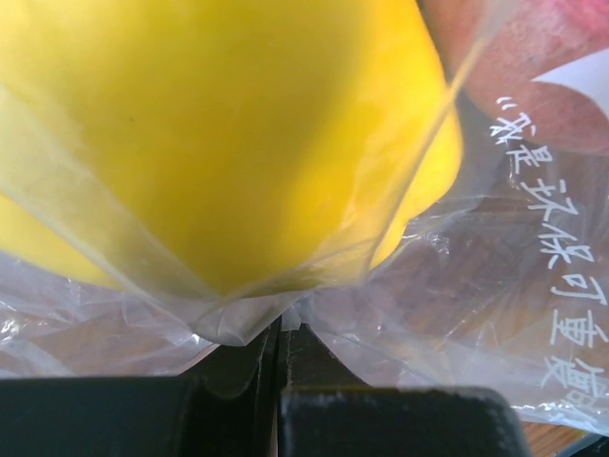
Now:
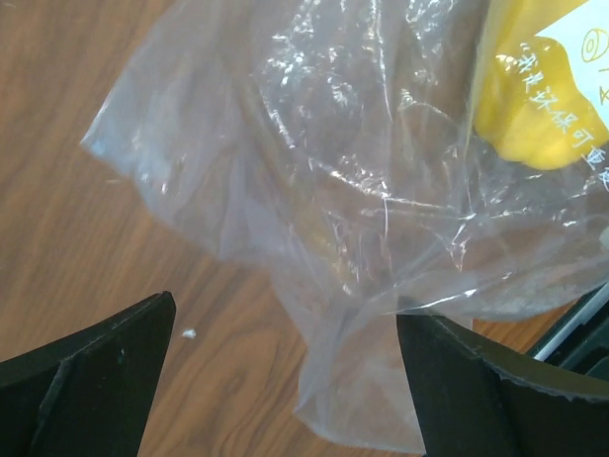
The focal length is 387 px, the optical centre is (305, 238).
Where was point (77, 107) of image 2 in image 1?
out of view
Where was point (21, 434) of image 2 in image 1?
on the gripper
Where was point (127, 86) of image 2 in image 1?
out of view
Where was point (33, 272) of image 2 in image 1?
out of view
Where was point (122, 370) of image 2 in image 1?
on the gripper
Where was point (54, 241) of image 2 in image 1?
out of view
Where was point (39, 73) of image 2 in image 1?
out of view
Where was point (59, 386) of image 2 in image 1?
on the gripper
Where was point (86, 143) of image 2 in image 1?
out of view
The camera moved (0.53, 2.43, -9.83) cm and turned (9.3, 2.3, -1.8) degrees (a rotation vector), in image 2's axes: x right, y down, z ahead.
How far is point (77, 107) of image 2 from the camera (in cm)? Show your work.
Match in image 1: out of view, so can't triangulate
Depth: about 19.9 cm
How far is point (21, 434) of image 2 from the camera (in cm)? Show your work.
Match in image 1: it moves with the camera, so can't triangulate
Depth: about 6.8 cm
